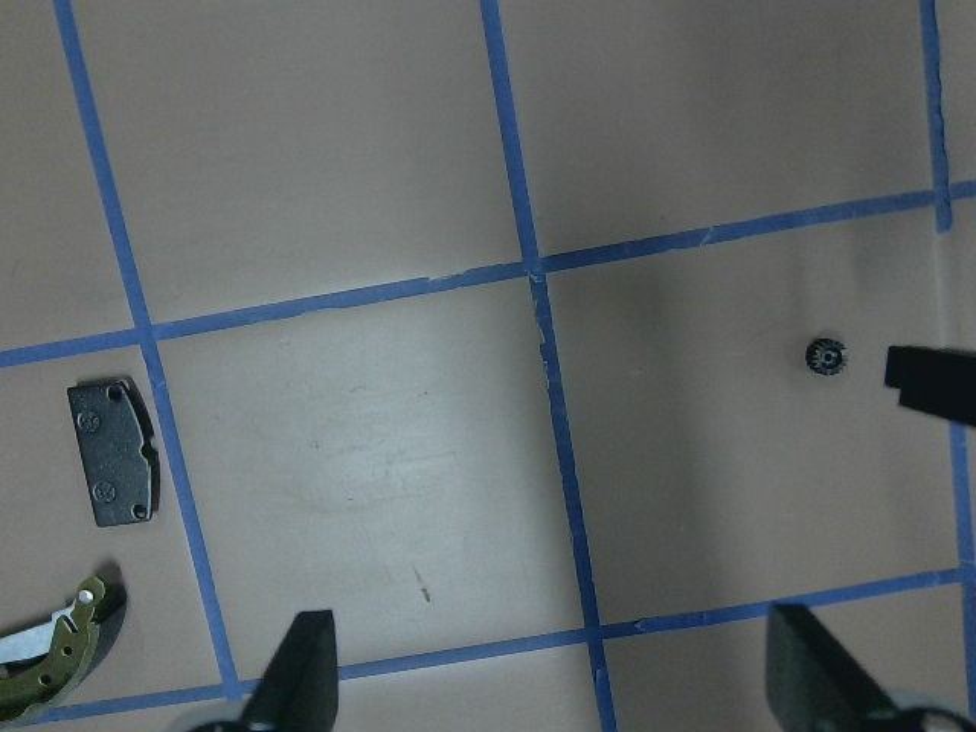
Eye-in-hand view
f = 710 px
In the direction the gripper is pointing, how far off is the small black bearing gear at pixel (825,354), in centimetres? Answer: 27.1
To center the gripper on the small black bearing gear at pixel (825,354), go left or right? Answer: right
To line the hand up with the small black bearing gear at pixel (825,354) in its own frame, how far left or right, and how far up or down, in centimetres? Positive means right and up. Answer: 18.5, 3.6
